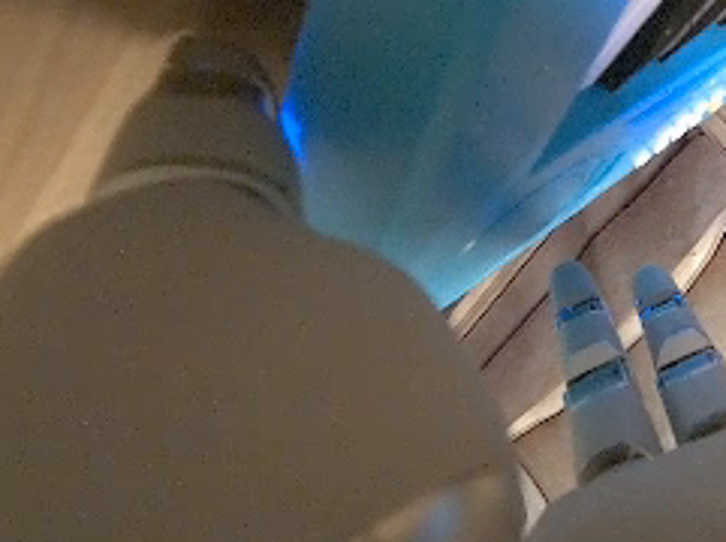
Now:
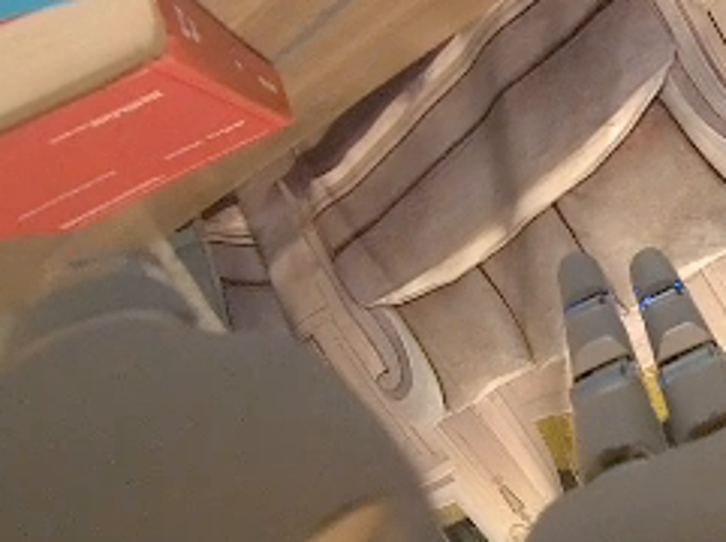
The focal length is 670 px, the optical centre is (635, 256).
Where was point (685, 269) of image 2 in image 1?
out of view
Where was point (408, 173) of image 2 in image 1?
[508, 319]
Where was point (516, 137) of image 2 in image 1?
[607, 275]
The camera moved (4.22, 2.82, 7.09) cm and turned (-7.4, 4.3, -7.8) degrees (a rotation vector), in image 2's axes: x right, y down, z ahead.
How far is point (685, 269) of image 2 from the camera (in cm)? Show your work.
Same point in image 1: out of view, so can't triangulate
Depth ≈ 74.4 cm
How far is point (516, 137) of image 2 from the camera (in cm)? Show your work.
Same point in image 1: (607, 275)
Lens distortion: small, but non-square pixels can throw off triangulation
Depth ≈ 74.8 cm
